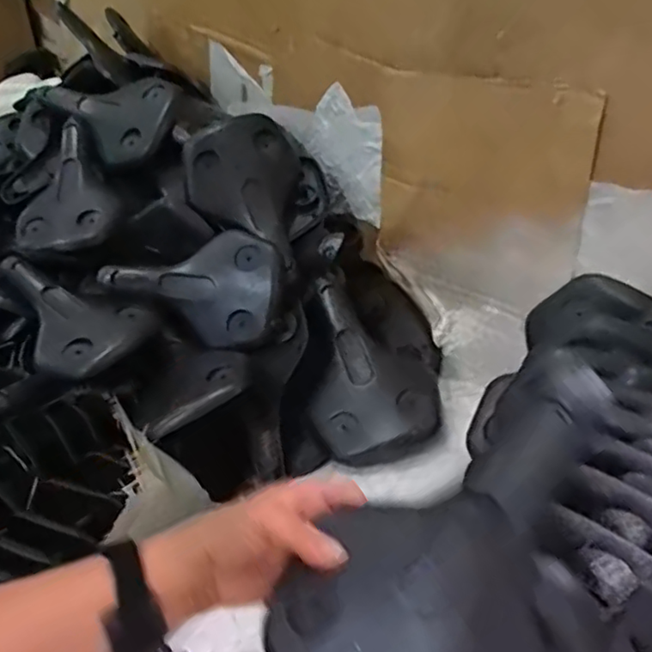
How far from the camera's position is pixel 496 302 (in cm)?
81.6

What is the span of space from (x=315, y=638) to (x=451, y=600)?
8.4cm

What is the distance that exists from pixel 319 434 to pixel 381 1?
684 millimetres

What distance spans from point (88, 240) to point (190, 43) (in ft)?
1.637

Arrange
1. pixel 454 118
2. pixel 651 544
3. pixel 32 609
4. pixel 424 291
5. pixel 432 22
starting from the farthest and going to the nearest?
pixel 424 291 > pixel 432 22 > pixel 454 118 > pixel 651 544 > pixel 32 609

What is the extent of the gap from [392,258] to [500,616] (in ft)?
1.961

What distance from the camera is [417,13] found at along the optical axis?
83.4 centimetres

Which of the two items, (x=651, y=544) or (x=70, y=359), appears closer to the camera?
(x=651, y=544)

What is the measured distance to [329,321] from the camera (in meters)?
0.829

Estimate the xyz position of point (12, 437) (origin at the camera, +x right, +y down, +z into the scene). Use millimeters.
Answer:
(-414, 148, 761)

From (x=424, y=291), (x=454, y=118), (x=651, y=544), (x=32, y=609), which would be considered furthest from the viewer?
(x=424, y=291)

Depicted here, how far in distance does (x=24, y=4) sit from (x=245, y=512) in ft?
6.167

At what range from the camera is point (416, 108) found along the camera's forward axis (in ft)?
2.423

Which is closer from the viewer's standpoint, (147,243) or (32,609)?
(32,609)

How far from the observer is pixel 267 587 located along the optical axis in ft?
1.365

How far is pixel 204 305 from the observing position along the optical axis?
810 mm

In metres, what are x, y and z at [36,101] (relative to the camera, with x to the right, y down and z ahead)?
(-0.511, -0.396, 1.022)

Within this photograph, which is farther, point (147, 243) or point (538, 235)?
point (147, 243)

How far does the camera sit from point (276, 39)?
947mm

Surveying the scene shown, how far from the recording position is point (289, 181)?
2.998 ft

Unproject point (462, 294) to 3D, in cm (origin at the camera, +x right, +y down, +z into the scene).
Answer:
(17.8, -4.2, 84.8)

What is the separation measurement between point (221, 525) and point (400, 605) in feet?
0.400

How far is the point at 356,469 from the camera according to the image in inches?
30.71
